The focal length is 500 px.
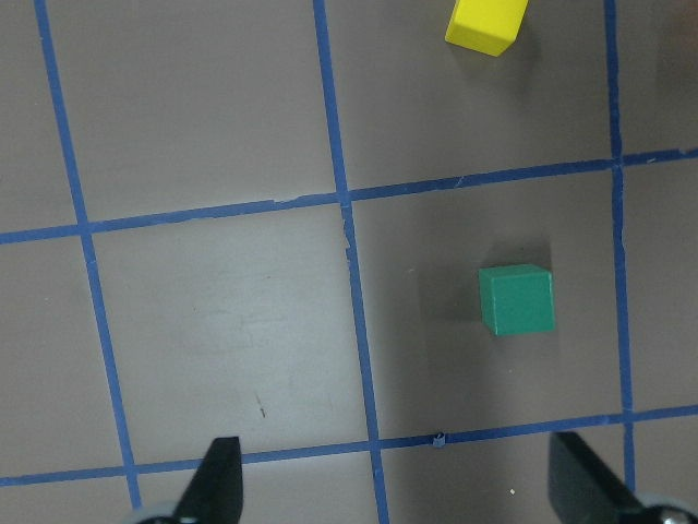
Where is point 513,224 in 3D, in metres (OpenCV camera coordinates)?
(0.143, -0.033, 0.454)

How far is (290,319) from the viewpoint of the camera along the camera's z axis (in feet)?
1.545

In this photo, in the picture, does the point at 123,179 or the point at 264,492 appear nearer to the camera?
the point at 123,179

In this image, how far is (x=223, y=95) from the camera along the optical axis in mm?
443

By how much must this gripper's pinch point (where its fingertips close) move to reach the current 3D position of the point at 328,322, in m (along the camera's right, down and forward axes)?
(-0.035, -0.001, 0.310)

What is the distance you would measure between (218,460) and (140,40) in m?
0.419

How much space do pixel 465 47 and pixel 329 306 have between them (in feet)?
0.841

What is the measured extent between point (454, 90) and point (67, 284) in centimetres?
39.5

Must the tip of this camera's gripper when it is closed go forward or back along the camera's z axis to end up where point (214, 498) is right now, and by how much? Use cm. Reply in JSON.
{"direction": "back", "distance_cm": 4.2}

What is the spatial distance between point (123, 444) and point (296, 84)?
0.380m

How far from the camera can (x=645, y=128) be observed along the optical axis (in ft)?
1.440

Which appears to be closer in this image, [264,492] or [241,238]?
[241,238]

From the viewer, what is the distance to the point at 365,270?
46.3 cm

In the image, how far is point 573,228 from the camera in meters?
0.453

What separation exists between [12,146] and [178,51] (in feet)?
0.573

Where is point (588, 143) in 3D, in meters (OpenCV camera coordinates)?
(0.206, -0.103, 0.442)

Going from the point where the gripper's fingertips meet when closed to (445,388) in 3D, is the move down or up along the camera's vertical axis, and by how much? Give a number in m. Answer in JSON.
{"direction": "down", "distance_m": 0.062}

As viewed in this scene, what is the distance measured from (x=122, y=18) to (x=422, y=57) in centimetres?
26.1

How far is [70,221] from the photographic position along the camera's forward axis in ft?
1.514

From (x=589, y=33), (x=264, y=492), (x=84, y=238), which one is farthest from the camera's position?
(x=264, y=492)

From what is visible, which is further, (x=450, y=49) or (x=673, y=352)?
(x=673, y=352)

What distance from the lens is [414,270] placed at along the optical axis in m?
0.462

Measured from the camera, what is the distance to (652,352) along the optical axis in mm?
468

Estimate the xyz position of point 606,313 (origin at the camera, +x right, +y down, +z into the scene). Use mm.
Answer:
(233, 49, 463)

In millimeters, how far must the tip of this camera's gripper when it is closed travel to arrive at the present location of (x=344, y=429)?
342

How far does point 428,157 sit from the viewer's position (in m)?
0.447

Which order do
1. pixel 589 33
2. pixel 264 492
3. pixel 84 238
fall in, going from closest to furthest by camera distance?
pixel 589 33 < pixel 84 238 < pixel 264 492
